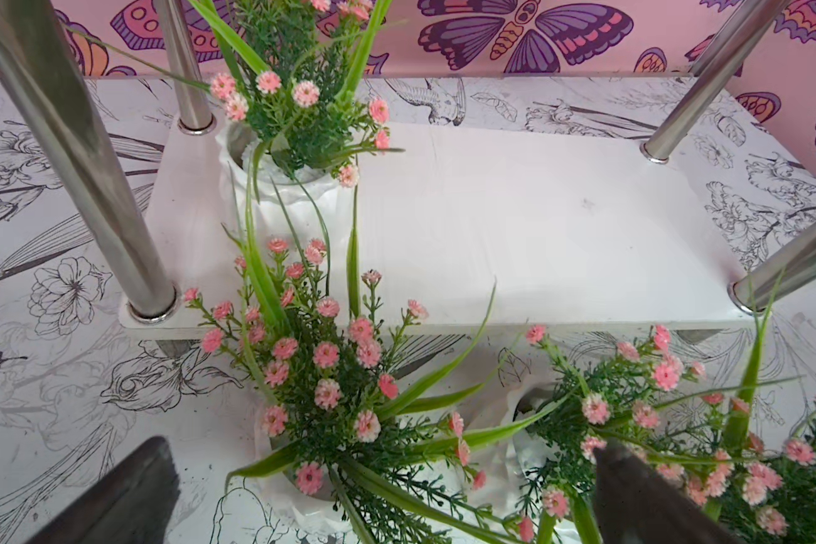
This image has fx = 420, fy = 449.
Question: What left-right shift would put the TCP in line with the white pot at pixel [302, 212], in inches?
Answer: 1.9 in left, more or less.

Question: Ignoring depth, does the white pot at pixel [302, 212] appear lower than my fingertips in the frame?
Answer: No.

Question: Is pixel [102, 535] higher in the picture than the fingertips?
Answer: No.

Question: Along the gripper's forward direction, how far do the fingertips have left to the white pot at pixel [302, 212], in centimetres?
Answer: About 15.8 cm along the axis.

